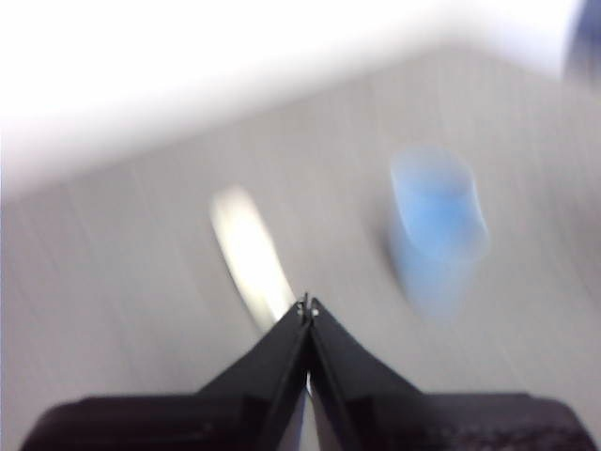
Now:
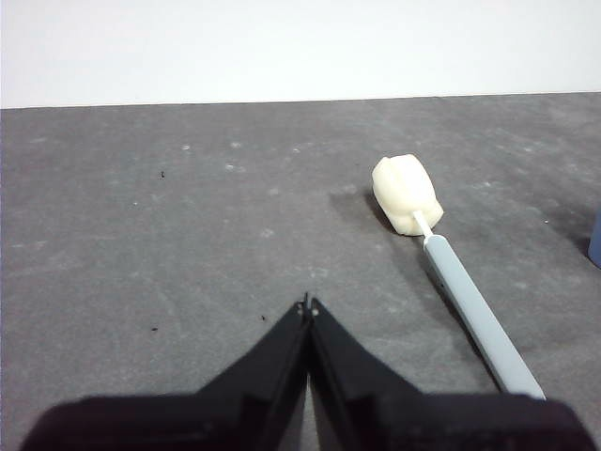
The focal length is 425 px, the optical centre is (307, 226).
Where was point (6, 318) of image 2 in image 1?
out of view
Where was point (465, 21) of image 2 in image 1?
[278, 18]
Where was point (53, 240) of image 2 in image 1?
out of view
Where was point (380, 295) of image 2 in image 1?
hidden
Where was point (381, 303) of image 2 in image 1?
hidden
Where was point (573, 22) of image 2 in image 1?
out of view
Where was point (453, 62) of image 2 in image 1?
[277, 57]
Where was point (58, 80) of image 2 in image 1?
out of view
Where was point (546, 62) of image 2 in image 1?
[361, 36]
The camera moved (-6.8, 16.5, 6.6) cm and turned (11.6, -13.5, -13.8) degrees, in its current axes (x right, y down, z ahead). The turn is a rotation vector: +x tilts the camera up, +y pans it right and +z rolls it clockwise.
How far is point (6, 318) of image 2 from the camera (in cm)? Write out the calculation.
Match in image 1: out of view, so can't triangulate
Depth by eye ≈ 28.5 cm
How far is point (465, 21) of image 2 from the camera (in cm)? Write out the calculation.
Match in image 1: (278, 18)
Lens distortion: small
Corrected for the turn = (278, 18) rotated by (-11.6, 13.5, 13.8) degrees = (415, 123)
Shift in y = 123 - 21 = 102 px
Pixels from centre = 123 - 226 = -103 px
Depth = (focal length · move down - pixels from centre · move ahead) / shift = (425 · 16.5 - (-103) · 6.6) / 102 = (7012.5 - (-679.8)) / 102 = 7692.3 / 102 = 75.4 cm
